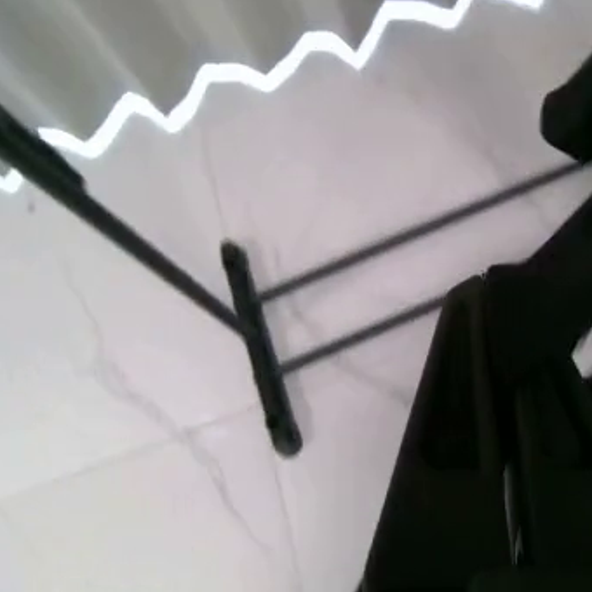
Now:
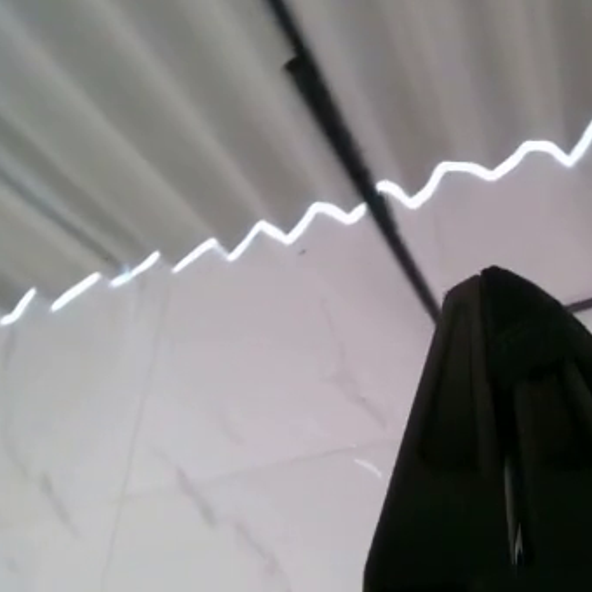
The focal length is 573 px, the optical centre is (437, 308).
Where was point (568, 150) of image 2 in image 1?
[355, 46]
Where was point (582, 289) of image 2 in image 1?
[387, 224]
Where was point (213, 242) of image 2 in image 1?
out of view
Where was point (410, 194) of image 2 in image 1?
[164, 114]
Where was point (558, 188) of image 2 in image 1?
[347, 99]
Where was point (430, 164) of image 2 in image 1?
[185, 72]
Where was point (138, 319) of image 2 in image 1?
out of view
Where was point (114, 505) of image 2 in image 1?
out of view
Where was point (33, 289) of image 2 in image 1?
out of view
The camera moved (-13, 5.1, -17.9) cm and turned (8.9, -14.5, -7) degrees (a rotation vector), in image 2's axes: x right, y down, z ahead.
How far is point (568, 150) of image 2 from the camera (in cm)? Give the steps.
Match in image 1: (355, 46)
Lens distortion: small
Corrected for the turn = (355, 46) rotated by (-8.9, 14.5, 7) degrees = (527, 148)
Shift in x = 527 - 568 = -41 px
Pixels from centre = 527 - 437 = 90 px
Depth = (focal length × move right - pixels from centre × move ahead) / shift = (573 × (-13) - 90 × (-17.9)) / (-41) = (-7449 - (-1611)) / (-41) = -5838 / (-41) = 142.4 cm
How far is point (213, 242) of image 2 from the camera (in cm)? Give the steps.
Match in image 1: out of view, so can't triangulate
Estimated depth ≈ 158.6 cm
